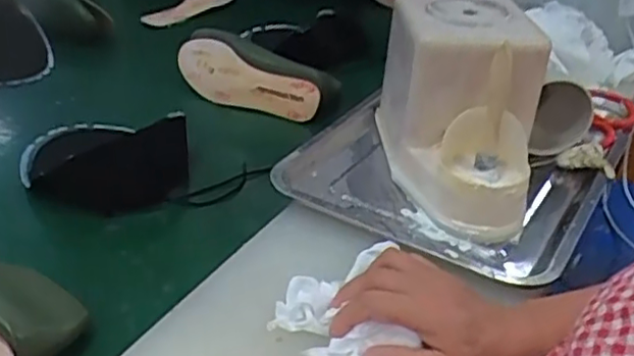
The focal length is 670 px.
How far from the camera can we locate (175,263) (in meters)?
0.68

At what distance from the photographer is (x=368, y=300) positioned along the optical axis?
1.609 ft

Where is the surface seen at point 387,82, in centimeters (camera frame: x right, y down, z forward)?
(7.8, -10.6, 74.4)

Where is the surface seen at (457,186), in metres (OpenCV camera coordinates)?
(0.130, 0.008, 0.623)

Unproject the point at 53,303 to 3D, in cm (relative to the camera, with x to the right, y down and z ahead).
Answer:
(-22.2, 10.6, 55.0)

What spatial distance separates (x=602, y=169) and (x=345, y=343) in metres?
0.38

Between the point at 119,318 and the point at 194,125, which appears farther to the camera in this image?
the point at 194,125

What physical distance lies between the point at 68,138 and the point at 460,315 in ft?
1.89

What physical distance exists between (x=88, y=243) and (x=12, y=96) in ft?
1.30

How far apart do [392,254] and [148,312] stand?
0.24m

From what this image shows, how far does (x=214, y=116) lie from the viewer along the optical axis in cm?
95.1

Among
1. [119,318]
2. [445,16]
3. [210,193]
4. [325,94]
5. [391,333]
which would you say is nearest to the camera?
[391,333]

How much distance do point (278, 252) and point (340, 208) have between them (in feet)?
0.27

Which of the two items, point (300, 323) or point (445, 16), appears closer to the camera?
point (300, 323)

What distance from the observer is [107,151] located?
72.2cm

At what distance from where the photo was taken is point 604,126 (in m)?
0.80

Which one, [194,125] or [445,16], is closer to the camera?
[445,16]

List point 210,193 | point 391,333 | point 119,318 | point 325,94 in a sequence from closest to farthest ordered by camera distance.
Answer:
point 391,333, point 119,318, point 210,193, point 325,94

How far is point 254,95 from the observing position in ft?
3.02

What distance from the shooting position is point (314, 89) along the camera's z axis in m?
0.90

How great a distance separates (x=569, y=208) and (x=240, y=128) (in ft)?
1.45

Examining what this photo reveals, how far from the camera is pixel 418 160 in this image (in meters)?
0.68

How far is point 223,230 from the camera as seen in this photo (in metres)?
0.73
